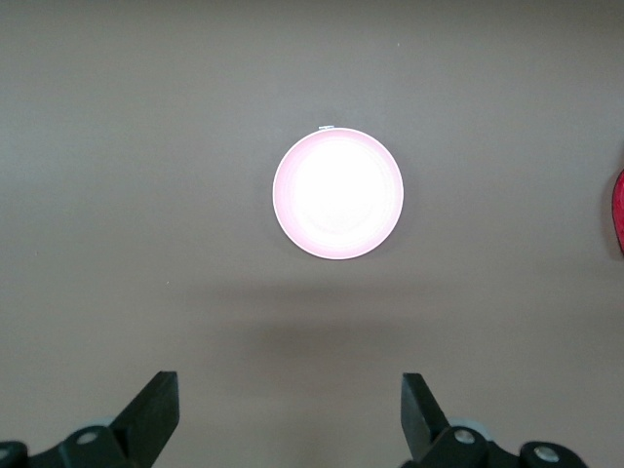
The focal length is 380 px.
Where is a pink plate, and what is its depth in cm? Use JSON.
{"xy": [336, 194], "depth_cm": 59.2}
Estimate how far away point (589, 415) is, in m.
0.62
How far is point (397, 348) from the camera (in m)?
0.62
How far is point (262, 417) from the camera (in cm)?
63.8
